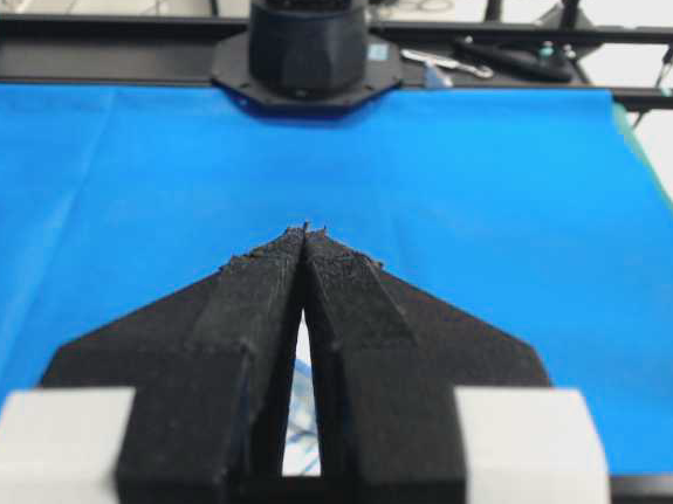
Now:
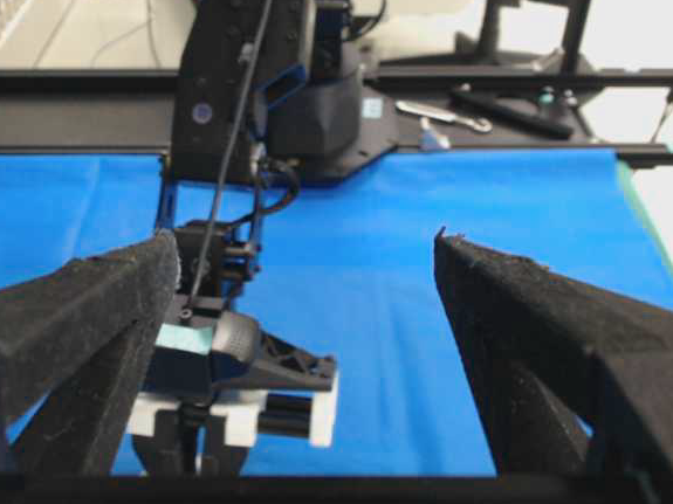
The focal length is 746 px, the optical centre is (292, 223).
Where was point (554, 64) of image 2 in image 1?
[553, 19]
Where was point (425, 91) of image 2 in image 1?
[429, 43]
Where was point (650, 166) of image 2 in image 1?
[645, 109]
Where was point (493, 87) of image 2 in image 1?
[494, 40]
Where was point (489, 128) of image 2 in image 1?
[490, 74]
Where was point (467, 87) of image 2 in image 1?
[469, 39]
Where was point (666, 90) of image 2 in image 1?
[664, 48]
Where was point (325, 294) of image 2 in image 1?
[331, 205]
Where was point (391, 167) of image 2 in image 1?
[395, 102]
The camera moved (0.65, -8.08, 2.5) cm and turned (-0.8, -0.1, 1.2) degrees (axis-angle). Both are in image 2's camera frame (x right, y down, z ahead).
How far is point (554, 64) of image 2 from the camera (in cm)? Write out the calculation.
Match in image 1: (553, 19)
Lens distortion: small
Without the rotation = (553, 19) rotated by (0.8, 0.1, -1.2) degrees = (551, 2)
Parallax in y = 2 - 64 = -62 px
Pixels from centre = 2 - 223 = -221 px
Depth = (focal length × move down - pixels from centre × move ahead) / parallax = (746 × (-8.08) - (-221) × 2.5) / (-62) = (-6027.68 - (-552.5)) / (-62) = -5475.18 / (-62) = 88.3 cm
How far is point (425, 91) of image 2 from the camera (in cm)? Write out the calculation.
Match in image 1: (429, 43)
Lens distortion: small
Without the rotation = (429, 43) rotated by (0.8, 0.1, -1.2) degrees = (427, 29)
Parallax in y = 29 - 91 = -62 px
Pixels from centre = 29 - 223 = -194 px
Depth = (focal length × move down - pixels from centre × move ahead) / parallax = (746 × (-8.08) - (-194) × 2.5) / (-62) = (-6027.68 - (-485)) / (-62) = -5542.68 / (-62) = 89.4 cm
